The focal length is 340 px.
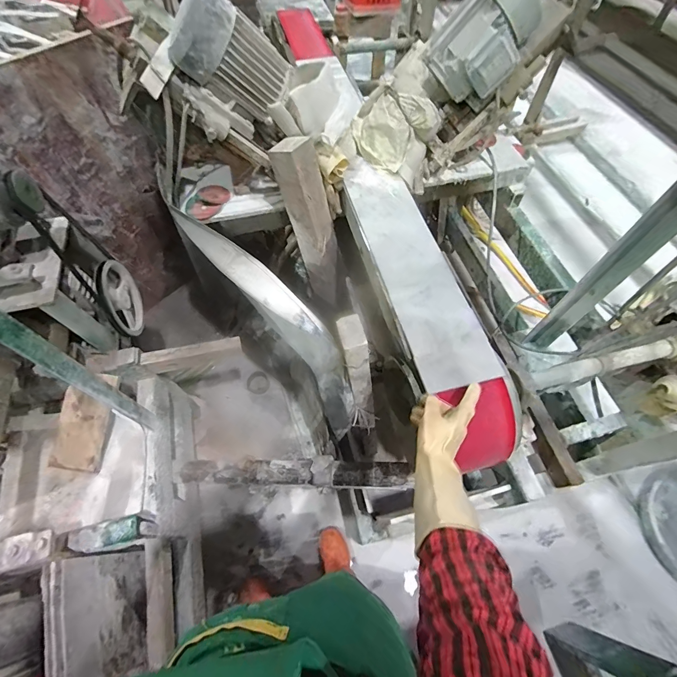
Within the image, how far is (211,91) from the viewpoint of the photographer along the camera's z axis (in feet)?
2.385

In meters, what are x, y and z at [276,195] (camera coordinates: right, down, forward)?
(-0.170, -0.392, 0.941)

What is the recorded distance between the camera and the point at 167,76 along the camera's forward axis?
688 millimetres

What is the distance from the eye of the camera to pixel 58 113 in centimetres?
88.1

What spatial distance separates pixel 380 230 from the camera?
804 millimetres

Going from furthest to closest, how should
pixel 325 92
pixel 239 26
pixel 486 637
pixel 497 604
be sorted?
pixel 325 92
pixel 239 26
pixel 497 604
pixel 486 637

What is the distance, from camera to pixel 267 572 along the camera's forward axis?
3.638 ft

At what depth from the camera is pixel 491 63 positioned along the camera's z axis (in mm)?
740

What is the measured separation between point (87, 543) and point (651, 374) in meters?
1.370

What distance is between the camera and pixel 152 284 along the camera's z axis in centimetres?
145.9

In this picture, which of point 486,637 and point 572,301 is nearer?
point 486,637

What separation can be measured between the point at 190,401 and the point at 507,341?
1120mm

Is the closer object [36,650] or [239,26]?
[36,650]

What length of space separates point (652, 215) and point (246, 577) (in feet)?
4.614

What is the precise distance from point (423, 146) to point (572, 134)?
197.1cm

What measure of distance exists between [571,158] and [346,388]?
2.339m

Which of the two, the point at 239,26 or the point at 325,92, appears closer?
the point at 239,26

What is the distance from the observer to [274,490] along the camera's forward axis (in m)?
1.212

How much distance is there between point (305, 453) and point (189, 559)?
0.483 meters

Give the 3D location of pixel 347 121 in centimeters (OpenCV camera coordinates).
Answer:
(2.2, -50.9, 80.5)

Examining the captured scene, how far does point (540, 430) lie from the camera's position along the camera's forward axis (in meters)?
0.900

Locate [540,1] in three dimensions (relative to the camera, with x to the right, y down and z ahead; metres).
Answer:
(0.434, -0.724, 0.738)

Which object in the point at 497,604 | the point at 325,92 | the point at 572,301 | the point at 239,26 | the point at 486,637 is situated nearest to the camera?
the point at 486,637
